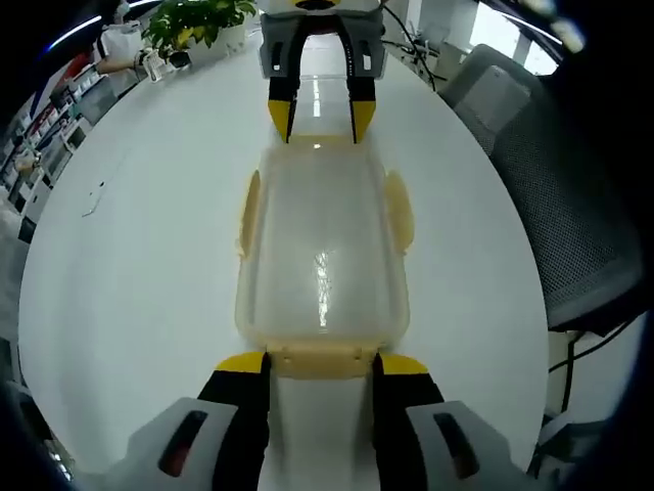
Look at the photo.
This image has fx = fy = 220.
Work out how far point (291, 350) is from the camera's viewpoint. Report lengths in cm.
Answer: 11.1 centimeters.
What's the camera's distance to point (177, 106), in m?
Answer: 0.270 meters.
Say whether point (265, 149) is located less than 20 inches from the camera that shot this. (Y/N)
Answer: Y.
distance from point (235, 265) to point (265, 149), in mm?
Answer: 123 millimeters.
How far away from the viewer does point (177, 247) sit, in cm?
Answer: 15.2 centimeters.
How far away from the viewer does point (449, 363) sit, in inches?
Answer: 4.7 inches.
